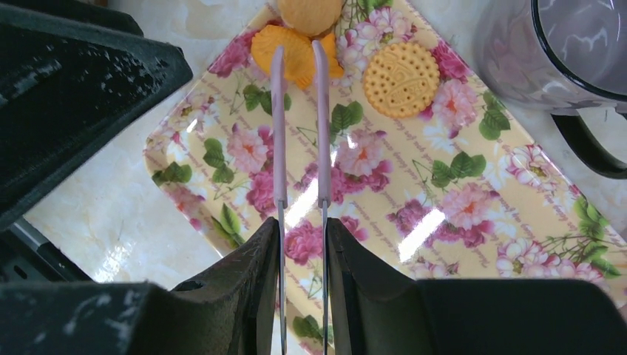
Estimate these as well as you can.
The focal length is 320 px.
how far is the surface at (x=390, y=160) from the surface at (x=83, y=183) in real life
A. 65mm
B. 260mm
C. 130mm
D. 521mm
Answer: B
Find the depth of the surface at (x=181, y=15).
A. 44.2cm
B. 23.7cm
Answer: B
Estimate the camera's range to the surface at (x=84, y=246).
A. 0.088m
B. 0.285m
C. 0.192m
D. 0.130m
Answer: B
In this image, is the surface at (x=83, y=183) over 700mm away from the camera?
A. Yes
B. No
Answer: B
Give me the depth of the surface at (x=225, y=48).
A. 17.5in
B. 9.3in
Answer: B
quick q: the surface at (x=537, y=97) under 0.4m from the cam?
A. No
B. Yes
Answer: B
